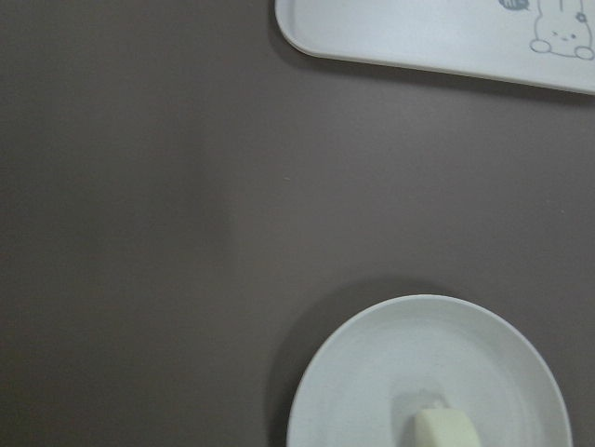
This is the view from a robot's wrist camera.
- Check if the bun located at (445, 430) is closer to camera than the spot at pixel (534, 35). (Y/N)
- Y.
- How far into the scene is the spot at pixel (449, 36), counting from the camera? Give it in cm.
- It's 37.0 centimeters away.
- Compute the norm of the vector from the spot at pixel (83, 26) to the bun located at (445, 430). Give it in cm.
- About 42.3 centimeters apart.
